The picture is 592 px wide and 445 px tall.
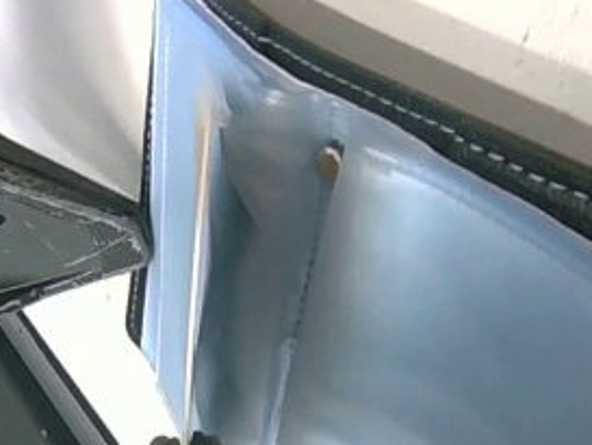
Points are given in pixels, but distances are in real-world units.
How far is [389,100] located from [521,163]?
0.025 m

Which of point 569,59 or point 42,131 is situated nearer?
point 569,59

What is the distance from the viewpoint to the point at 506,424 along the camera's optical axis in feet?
0.399

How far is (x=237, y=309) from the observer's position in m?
0.171

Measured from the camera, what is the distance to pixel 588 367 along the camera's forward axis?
0.110 metres

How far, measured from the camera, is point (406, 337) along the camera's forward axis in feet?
0.444

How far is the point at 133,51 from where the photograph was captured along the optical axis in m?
0.213

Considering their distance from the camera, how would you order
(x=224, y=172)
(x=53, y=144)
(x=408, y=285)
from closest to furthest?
1. (x=408, y=285)
2. (x=224, y=172)
3. (x=53, y=144)

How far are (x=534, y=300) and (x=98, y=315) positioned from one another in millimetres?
167

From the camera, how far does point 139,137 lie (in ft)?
0.708

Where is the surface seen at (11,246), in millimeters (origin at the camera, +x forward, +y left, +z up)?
(199, 68, -5)

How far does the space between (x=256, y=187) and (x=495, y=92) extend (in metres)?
0.048

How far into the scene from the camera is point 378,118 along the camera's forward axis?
0.439ft

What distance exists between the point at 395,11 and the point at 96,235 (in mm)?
89

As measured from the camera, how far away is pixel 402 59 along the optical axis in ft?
0.470

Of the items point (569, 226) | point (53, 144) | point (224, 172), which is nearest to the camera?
point (569, 226)

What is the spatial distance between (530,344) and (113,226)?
0.109 meters

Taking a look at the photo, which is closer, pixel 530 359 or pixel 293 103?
pixel 530 359

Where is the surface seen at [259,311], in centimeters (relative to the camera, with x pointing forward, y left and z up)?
(16.5, 0.7, -1.7)

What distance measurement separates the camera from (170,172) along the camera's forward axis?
0.187 meters

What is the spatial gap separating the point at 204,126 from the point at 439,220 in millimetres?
61

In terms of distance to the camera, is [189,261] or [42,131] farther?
[42,131]

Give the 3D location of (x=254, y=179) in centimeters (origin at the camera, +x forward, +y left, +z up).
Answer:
(15.9, 0.8, 0.8)
